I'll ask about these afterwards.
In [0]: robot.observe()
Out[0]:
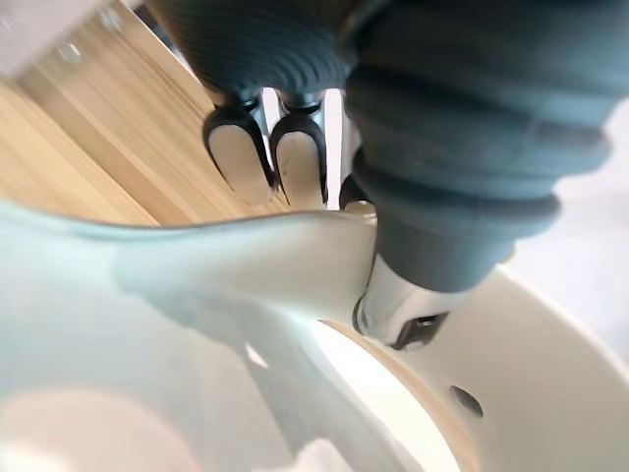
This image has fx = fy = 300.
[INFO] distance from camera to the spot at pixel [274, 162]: 11.1 centimeters
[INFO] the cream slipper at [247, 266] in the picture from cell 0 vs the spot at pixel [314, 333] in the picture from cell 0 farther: the spot at pixel [314, 333] in the picture from cell 0
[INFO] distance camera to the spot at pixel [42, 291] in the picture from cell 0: 10.2 centimeters
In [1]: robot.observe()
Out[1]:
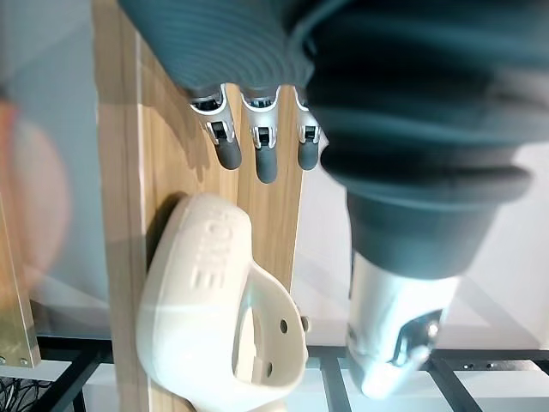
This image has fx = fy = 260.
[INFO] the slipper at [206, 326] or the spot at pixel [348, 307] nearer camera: the slipper at [206, 326]
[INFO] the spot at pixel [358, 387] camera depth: 11.0 centimeters
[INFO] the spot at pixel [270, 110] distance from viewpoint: 11.7 centimeters
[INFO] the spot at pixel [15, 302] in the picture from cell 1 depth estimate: 39.2 centimeters
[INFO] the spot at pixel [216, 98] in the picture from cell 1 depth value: 10.8 centimeters
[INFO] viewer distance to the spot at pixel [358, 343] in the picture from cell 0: 13.4 centimeters
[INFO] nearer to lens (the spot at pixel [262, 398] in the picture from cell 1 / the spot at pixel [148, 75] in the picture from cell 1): the spot at pixel [148, 75] in the picture from cell 1
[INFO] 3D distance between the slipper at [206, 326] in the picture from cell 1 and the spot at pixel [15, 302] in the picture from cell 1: 49.7 centimeters
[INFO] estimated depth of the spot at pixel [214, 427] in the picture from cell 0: 16.7 centimeters
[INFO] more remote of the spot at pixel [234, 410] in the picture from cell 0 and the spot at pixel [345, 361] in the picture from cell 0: the spot at pixel [234, 410] in the picture from cell 0
